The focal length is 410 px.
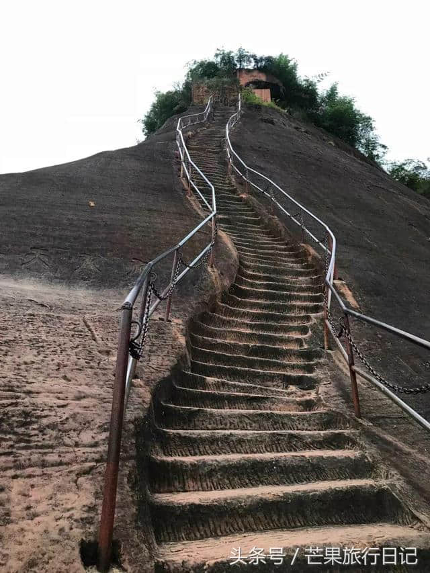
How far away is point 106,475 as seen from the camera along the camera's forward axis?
159cm

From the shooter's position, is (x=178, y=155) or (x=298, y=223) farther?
(x=178, y=155)

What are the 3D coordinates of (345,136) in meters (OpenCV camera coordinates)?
(7.56, -8.67, 23.94)

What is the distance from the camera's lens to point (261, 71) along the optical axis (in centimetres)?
2531

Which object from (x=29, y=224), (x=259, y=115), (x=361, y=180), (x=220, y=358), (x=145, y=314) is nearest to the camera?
(x=145, y=314)

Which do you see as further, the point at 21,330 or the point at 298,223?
the point at 298,223

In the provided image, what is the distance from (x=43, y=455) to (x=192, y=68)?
26.7 meters

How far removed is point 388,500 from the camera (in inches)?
97.4

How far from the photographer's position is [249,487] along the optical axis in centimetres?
246

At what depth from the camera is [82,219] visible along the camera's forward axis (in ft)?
19.7

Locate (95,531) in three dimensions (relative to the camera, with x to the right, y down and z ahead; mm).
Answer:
(-468, 958, 1615)

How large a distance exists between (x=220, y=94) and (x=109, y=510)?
79.5ft

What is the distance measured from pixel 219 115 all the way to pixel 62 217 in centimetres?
1582

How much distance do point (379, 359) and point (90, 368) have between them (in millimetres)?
3117

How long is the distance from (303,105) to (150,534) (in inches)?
1074

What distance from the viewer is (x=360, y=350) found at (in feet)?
14.9

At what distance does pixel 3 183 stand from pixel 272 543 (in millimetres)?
7012

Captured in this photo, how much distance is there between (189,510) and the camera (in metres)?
2.11

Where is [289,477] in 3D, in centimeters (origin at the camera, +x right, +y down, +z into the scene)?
(46, 120, 258)

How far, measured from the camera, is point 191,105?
2288 cm

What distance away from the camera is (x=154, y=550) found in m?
1.77

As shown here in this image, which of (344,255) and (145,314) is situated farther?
(344,255)

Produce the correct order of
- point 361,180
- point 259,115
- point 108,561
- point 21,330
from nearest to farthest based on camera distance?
point 108,561 → point 21,330 → point 361,180 → point 259,115
